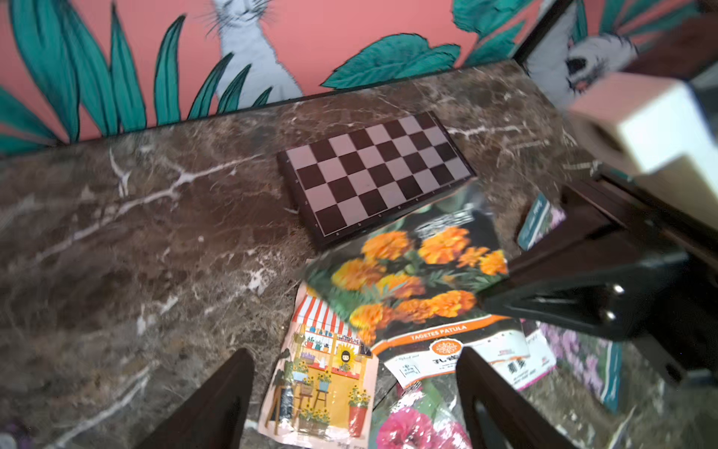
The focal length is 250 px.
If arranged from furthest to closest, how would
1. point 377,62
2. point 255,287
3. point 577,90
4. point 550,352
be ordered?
point 577,90, point 377,62, point 550,352, point 255,287

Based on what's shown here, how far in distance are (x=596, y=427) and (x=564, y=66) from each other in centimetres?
66.7

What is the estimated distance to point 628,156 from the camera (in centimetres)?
9.4

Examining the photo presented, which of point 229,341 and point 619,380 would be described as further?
point 619,380

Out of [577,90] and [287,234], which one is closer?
[287,234]

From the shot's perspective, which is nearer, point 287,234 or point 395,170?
point 287,234

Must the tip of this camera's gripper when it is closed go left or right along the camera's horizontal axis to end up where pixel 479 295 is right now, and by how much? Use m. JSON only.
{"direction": "right", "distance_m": 0.076}

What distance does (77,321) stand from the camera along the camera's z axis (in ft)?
0.820

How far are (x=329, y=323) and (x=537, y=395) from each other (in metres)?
0.273

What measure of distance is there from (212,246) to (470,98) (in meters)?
0.538

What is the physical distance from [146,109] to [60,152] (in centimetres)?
10.8

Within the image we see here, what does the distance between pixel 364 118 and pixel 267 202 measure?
8.60 inches

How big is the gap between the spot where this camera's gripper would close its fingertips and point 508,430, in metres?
0.050

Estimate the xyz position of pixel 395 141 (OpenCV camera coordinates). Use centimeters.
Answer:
(6.7, -11.1, 39.2)

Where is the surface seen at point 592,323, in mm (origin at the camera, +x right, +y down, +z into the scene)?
(130, 54, 137)

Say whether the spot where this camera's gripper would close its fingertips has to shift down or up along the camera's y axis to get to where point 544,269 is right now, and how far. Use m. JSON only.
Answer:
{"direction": "up", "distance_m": 0.025}

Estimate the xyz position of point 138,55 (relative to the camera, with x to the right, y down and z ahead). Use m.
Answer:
(-0.262, -0.187, 0.308)

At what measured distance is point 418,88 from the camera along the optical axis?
500mm

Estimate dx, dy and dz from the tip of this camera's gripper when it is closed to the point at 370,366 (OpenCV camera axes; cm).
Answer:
(2.0, 10.8, 19.1)

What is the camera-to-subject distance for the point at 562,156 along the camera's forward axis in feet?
1.678

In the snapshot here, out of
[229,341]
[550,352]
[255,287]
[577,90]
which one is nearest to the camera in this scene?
[229,341]

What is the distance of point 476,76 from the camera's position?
22.00 inches

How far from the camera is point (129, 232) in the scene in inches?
11.48

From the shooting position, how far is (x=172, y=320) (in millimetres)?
266

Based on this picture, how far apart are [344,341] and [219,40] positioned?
39.6cm

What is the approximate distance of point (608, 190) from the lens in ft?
0.444

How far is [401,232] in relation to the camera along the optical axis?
0.440 feet
